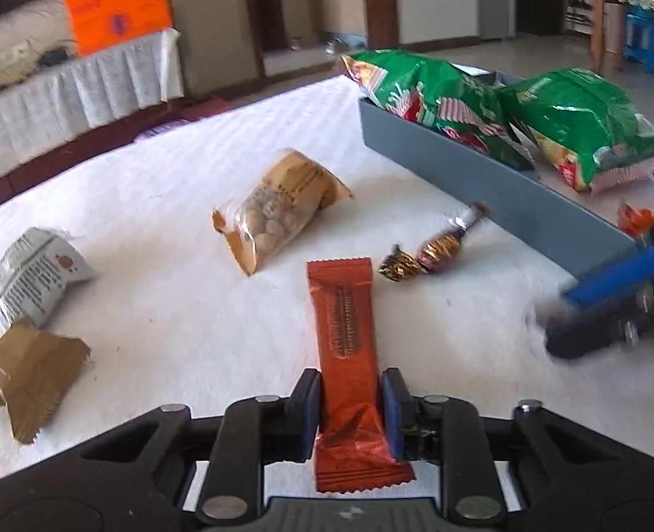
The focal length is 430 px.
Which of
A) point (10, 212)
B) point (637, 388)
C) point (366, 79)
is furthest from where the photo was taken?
point (10, 212)

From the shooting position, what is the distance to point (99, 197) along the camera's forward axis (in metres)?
0.347

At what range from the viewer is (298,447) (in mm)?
107

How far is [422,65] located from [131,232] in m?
0.233

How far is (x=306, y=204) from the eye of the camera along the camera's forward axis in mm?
242

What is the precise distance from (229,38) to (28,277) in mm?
2202

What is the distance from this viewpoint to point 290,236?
246 millimetres

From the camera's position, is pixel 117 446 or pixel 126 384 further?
pixel 126 384

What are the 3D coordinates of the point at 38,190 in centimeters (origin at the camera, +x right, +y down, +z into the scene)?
(-32.4, -8.6, 39.5)

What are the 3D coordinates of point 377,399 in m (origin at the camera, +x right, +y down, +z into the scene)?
(0.018, 0.048, 0.148)

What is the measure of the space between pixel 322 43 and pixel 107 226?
3.563 metres

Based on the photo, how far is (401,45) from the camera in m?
2.622

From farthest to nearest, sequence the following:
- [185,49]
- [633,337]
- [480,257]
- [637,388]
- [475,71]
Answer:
[185,49]
[475,71]
[480,257]
[637,388]
[633,337]

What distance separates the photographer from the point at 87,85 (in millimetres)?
1418

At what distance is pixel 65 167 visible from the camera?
1552 millimetres

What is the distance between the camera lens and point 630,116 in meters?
0.226

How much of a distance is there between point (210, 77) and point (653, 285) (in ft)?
7.655

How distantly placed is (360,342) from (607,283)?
0.103m

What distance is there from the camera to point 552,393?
5.99 inches

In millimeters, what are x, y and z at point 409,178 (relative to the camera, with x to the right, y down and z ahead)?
(59, -64, 302)

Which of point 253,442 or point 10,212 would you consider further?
point 10,212

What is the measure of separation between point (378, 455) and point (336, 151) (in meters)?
0.269

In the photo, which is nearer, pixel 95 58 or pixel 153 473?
pixel 153 473
